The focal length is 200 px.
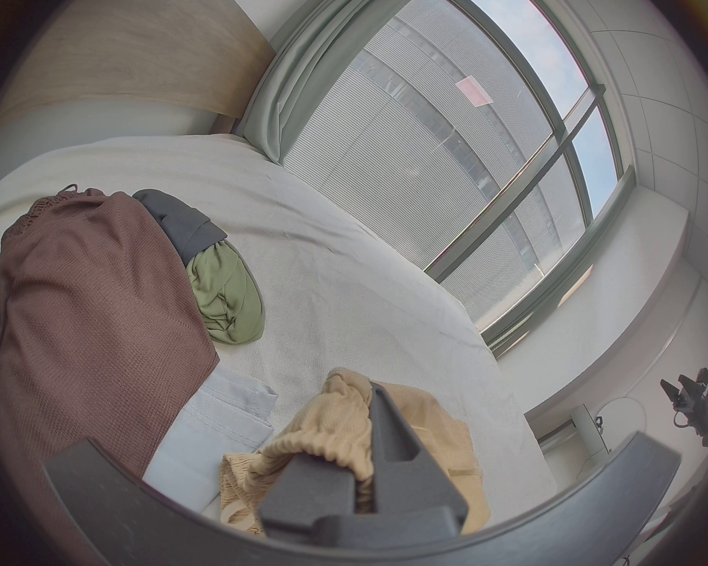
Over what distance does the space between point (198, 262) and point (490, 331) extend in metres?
2.18

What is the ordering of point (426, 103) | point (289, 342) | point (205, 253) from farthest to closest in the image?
point (426, 103), point (289, 342), point (205, 253)

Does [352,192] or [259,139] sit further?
[352,192]

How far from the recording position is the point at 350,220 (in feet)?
3.28

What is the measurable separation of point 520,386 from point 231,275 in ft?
7.40

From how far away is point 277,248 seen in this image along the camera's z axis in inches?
15.66

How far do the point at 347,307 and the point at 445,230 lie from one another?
1.24 meters

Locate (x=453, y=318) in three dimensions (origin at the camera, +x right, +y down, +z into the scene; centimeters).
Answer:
(53.0, 19.0, 98.6)

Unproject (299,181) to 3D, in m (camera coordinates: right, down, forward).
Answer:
(-0.274, -0.500, 0.905)

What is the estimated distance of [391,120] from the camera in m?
0.94

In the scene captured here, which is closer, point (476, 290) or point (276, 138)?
point (276, 138)

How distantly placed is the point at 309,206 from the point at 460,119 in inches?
44.13

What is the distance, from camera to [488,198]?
4.016 feet

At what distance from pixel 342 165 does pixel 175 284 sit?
3.762 feet

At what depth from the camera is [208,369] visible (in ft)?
0.53

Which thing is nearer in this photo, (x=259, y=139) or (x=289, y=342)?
(x=289, y=342)

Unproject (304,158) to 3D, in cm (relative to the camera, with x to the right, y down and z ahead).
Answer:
(-29.2, -72.3, 103.0)

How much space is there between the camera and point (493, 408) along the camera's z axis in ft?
1.72

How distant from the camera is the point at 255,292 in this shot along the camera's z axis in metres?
0.25

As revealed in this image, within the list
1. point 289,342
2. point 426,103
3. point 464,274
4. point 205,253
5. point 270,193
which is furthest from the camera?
point 464,274

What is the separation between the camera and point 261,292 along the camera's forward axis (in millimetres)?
292

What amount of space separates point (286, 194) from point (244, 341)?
58.9 cm

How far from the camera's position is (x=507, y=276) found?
1.50 m
